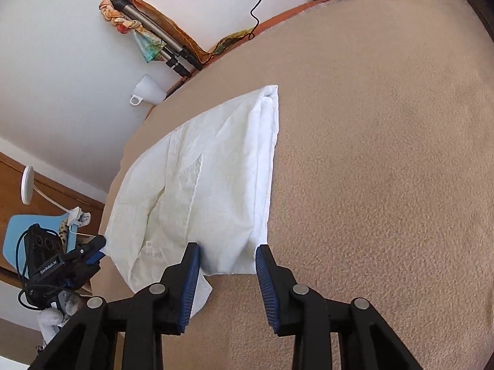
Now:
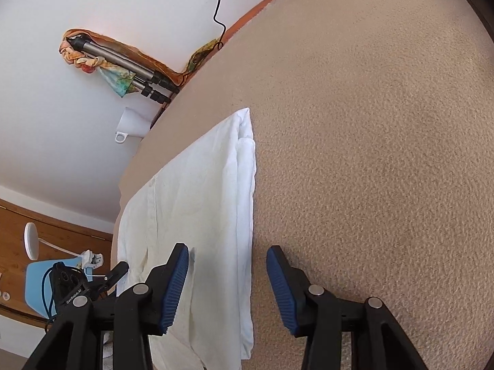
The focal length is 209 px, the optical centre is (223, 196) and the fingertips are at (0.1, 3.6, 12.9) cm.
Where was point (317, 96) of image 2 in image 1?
[340, 91]
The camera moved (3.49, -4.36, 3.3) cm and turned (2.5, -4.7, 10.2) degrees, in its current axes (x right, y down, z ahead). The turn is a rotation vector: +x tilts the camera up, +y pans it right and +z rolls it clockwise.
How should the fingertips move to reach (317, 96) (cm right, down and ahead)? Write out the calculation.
Match in image 1: (340, 91)
Lens distortion: too large to triangulate
Depth ≈ 12.2 cm
Right of the camera ≈ 6.5 cm
Down from the camera ≈ -7.0 cm
From the fingertips = (right, down, depth) - fingertips = (6.5, -7.0, 12.2) - (0.1, 3.6, 12.9) = (6.4, -10.6, -0.7) cm
If I closed now, would that point be between the fingertips? no
